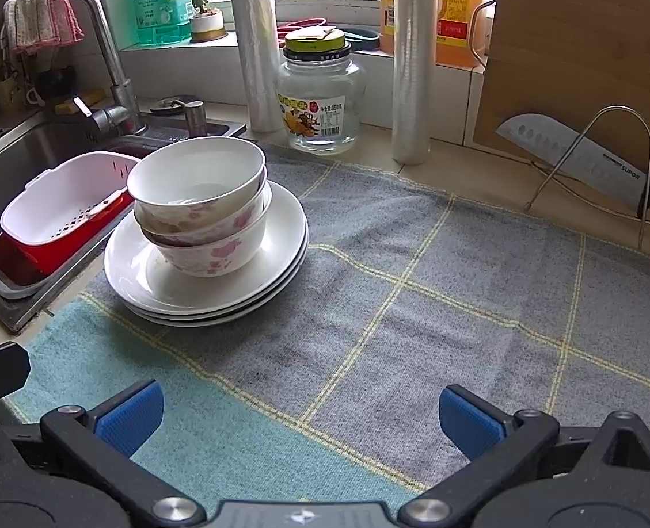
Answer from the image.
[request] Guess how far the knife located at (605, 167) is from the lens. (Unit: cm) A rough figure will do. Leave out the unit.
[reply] 36
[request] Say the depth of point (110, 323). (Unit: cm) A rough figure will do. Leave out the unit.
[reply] 33
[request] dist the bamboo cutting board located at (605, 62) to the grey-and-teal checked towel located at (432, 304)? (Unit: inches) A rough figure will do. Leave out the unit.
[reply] 12
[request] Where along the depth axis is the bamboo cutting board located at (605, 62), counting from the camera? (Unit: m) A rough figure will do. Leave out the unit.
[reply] 0.33
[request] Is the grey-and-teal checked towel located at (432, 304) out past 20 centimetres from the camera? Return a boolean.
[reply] true
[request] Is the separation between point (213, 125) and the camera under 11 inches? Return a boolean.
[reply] false
